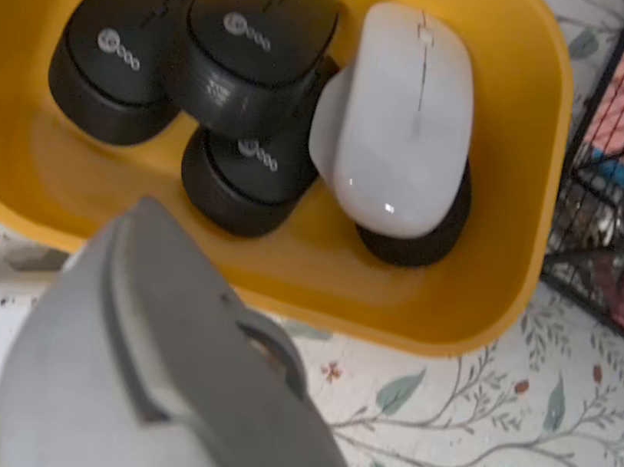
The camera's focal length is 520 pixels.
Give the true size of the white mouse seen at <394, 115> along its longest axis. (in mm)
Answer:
105 mm
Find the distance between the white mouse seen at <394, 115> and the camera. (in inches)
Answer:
9 in
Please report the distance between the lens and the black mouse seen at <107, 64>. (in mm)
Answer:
220 mm
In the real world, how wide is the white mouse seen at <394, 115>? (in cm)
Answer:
7 cm
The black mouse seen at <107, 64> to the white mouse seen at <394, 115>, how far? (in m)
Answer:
0.12 m
